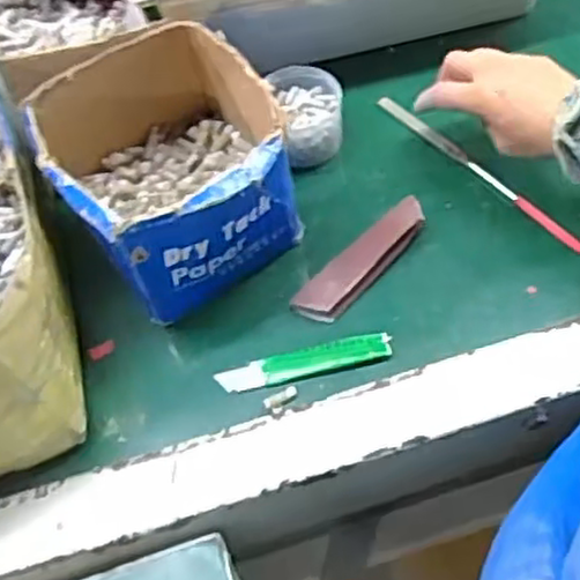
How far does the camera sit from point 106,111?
1.933 ft

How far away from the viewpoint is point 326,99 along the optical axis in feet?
2.084

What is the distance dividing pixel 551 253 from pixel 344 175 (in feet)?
0.562

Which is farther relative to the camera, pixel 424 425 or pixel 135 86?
pixel 135 86

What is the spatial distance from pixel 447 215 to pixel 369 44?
19.4 cm

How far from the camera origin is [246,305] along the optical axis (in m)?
0.578

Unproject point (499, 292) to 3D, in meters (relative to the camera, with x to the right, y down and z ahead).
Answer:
(0.149, 0.002, 0.567)

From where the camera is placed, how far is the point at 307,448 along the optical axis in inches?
20.22

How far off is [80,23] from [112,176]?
0.128m

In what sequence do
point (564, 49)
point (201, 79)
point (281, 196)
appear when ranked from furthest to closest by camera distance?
point (564, 49), point (201, 79), point (281, 196)

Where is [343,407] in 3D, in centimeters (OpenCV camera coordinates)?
(3.5, 7.5, 52.5)

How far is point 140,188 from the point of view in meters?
0.603

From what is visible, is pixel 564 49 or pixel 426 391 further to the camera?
pixel 564 49

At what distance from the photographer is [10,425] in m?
0.483

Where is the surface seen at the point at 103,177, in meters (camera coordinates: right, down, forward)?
(-0.136, -0.084, 0.616)

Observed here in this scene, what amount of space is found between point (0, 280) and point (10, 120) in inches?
4.51

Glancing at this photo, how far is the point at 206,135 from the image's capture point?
0.623 metres

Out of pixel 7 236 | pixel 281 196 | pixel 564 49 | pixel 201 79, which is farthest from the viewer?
pixel 564 49

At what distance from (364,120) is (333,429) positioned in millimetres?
265

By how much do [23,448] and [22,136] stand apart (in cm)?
19.6

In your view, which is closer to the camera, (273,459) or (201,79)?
(273,459)

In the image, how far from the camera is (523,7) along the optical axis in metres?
0.688

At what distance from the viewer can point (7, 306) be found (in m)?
0.463
